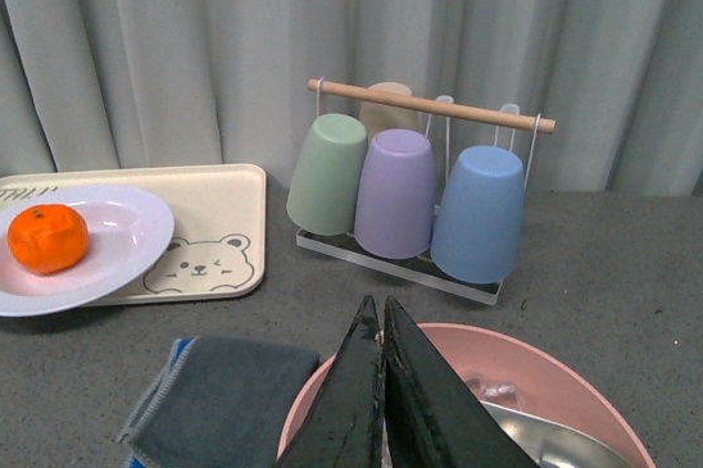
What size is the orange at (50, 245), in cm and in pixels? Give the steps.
True span: about 7.2 cm
Edge pixels: (37, 205), (58, 269)
Span in the image = sqrt((58 - 37)^2 + (269 - 205)^2) = 67 px
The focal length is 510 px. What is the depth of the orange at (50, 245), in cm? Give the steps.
Depth = focal length * true span / span in the image = 510 * 7.2 / 67 = 54.8 cm
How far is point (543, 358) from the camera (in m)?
0.318
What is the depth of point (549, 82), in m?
0.677
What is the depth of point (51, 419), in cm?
40.2
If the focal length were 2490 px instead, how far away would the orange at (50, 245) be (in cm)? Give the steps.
Depth = focal length * true span / span in the image = 2490 * 7.2 / 67 = 267.6 cm
